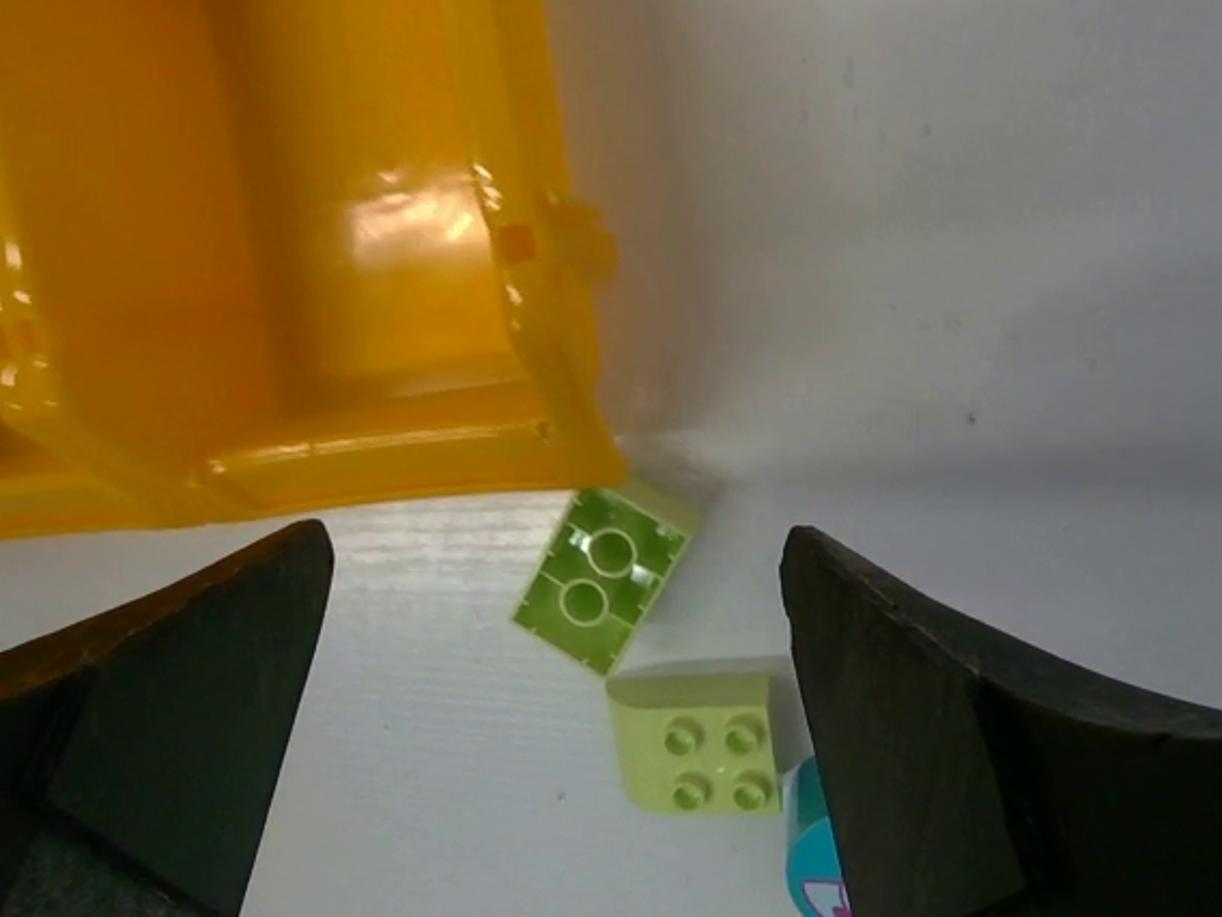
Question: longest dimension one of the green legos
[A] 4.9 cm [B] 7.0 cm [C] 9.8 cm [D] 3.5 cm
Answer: A

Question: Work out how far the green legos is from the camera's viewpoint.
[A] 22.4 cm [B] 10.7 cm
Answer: A

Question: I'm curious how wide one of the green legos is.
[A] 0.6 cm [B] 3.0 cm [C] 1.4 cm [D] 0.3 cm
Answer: B

